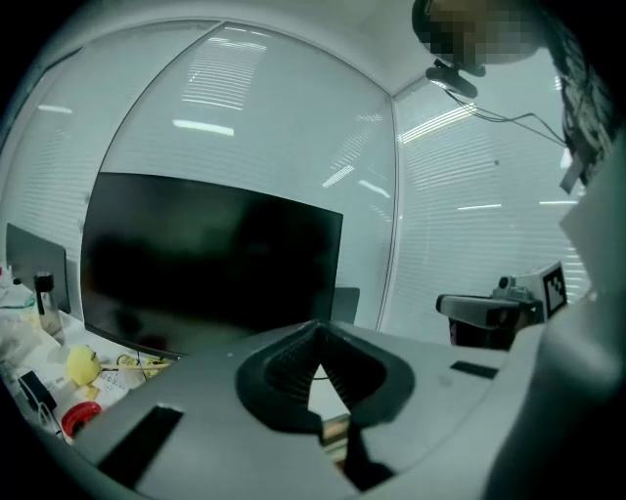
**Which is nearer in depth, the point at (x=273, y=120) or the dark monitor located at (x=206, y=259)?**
dark monitor located at (x=206, y=259)

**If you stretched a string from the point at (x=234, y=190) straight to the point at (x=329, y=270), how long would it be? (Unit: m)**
0.263

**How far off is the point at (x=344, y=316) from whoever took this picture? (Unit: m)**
0.543

